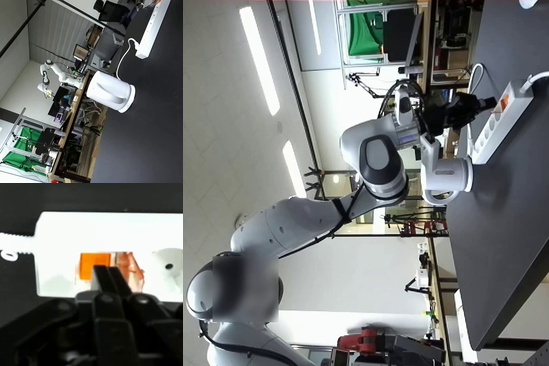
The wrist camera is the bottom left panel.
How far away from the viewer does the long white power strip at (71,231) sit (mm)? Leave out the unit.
198

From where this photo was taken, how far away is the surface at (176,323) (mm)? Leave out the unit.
110

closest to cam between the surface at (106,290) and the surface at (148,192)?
surface at (106,290)

